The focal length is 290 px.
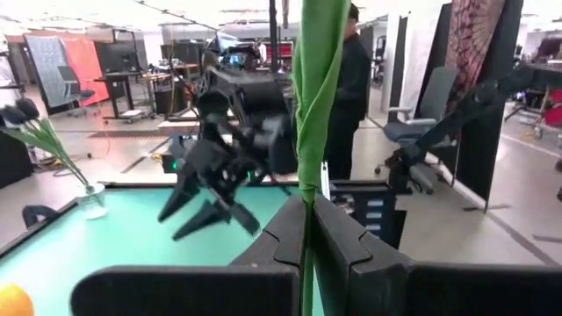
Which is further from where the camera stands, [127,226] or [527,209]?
[527,209]

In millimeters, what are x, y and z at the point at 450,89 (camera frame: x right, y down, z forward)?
(1489, -633, 2500)

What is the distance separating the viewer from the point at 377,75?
512.1cm

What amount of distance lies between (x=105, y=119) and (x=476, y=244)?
5.385m

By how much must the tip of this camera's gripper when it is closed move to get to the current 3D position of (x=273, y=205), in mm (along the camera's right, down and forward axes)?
(-35, 101, 648)

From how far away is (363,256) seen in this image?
0.201 ft

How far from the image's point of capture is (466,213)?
7.108 feet

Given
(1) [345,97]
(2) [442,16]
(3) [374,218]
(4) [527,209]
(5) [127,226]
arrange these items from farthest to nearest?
(2) [442,16] > (4) [527,209] > (1) [345,97] > (3) [374,218] > (5) [127,226]

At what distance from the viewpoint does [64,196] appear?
2.875 m

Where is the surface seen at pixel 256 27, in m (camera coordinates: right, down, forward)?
(-0.379, -1.939, 4.133)

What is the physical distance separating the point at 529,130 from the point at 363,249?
509.8 centimetres

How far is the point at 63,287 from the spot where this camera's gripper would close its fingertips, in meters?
0.640

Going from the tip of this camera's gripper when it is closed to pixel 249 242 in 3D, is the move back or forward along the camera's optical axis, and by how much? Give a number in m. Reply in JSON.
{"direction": "forward", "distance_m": 0.513}

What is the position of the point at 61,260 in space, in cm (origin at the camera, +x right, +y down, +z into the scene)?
(-48.1, 21.6, 61.0)

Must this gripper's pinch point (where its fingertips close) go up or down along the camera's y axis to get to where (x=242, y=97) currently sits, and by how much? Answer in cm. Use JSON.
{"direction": "up", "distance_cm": 10.5}

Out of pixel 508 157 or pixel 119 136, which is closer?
pixel 508 157

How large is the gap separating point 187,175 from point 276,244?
0.370m

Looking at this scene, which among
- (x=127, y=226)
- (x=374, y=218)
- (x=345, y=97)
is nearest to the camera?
(x=127, y=226)

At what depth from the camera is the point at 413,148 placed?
0.821m

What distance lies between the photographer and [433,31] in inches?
117.34

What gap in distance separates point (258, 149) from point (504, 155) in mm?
3711

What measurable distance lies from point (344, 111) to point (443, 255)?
4.189 ft

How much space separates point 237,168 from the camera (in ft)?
1.300

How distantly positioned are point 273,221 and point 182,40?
5.035 metres

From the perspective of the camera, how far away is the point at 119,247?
2.085 feet

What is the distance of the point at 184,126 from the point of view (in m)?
1.884

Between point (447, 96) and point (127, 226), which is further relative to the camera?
point (447, 96)
